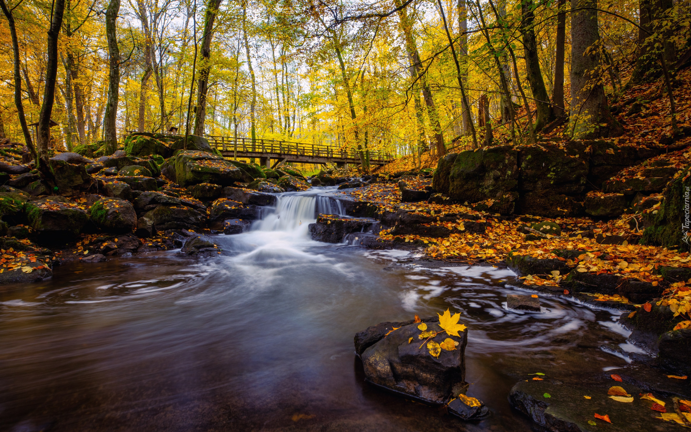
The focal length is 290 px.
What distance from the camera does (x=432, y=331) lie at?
2209mm

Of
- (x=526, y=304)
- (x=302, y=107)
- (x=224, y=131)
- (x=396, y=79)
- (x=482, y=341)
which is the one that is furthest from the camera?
(x=224, y=131)

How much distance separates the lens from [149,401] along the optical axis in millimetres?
2279

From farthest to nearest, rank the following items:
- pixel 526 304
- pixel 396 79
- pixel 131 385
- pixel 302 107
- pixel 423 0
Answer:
pixel 302 107 > pixel 396 79 > pixel 423 0 > pixel 526 304 > pixel 131 385

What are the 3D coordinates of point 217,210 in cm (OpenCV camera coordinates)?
(-477, -19, 1077)

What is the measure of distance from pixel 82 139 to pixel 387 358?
2403 cm

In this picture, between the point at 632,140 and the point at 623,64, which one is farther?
the point at 623,64

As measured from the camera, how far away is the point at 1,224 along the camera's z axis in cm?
625

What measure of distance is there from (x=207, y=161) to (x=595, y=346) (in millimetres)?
13805

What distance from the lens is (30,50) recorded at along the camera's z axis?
1616 cm

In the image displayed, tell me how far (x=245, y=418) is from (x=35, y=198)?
9.39 m

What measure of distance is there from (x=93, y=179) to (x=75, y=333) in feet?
23.4

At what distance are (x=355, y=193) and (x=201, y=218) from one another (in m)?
6.59

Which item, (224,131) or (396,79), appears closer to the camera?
(396,79)

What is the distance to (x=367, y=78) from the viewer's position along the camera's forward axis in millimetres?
9109

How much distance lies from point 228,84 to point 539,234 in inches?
819

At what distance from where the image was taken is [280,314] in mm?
4461

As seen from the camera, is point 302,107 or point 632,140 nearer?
point 632,140

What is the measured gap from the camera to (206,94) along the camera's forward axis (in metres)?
16.2

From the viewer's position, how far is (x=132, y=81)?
2066 cm

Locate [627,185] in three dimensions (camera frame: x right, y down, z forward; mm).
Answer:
(6383, -681, 6570)

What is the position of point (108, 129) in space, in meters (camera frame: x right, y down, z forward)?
(-11.06, -4.04, 13.55)

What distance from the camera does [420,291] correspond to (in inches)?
195
